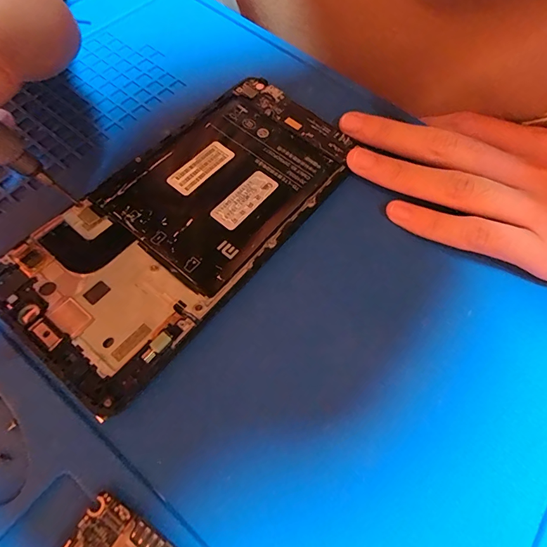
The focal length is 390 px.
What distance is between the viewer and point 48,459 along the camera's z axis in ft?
0.418

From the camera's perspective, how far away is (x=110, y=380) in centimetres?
13.1

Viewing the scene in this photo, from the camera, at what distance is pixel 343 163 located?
0.168 m

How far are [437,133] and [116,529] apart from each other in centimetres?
18.0

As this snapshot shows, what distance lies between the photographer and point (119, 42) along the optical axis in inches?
8.08

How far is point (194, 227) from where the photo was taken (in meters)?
0.156

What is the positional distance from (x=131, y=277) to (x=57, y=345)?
3.2 cm

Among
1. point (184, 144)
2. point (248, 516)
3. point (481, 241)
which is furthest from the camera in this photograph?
point (184, 144)

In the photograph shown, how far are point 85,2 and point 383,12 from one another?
175mm

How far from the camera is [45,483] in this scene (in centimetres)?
12.5

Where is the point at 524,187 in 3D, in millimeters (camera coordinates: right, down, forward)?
(101, -35, 147)

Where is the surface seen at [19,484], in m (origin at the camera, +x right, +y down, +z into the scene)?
(-0.074, 0.061, 0.125)

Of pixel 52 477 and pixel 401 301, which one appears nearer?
pixel 52 477

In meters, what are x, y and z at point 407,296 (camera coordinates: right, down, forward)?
(0.053, 0.009, 0.150)

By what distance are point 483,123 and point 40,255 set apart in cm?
19.7

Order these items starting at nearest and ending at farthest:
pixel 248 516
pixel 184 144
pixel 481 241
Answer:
pixel 248 516 < pixel 481 241 < pixel 184 144

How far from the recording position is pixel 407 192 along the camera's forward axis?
6.23 inches

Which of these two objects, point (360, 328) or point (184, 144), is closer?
point (360, 328)

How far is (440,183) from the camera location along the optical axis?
0.151m

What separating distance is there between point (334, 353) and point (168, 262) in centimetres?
7.1

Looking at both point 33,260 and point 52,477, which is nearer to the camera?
point 52,477

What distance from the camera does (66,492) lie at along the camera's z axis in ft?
0.407

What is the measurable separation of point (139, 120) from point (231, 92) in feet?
0.149
